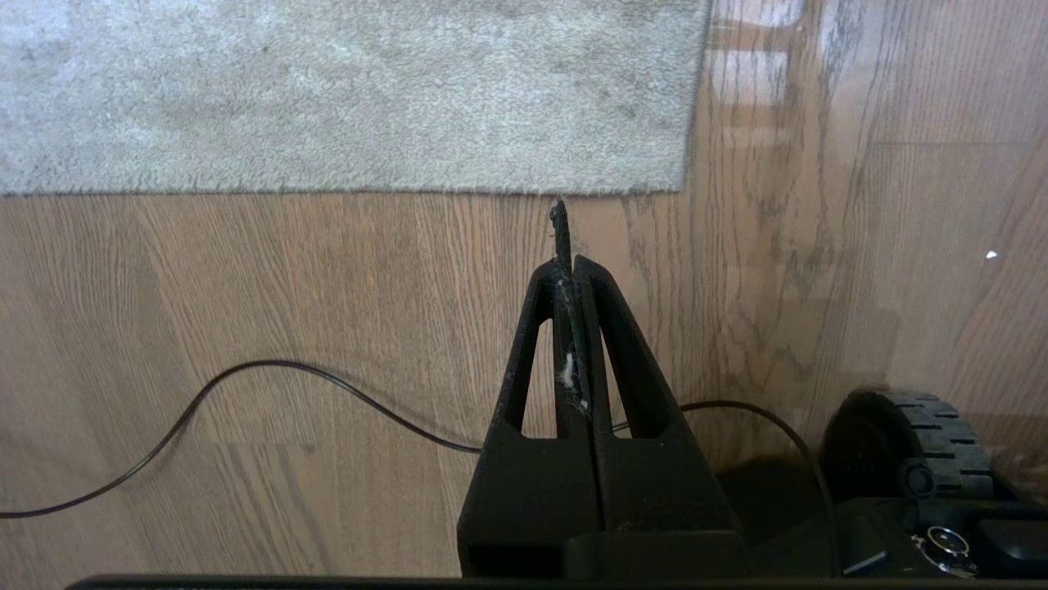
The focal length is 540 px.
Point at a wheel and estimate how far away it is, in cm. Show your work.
Position in the image: (893, 427)
Opposite edges: (822, 446), (978, 443)
Size in the image = √((978 − 822)² + (446 − 443)²) = 156 px
Actual size ≈ 13.6 cm
Depth = focal length × actual size ÷ size in the image = 540 × 13.6 ÷ 156 = 47.1 cm
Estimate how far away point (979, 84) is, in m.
0.413
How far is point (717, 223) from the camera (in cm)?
46.5
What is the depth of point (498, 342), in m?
0.517
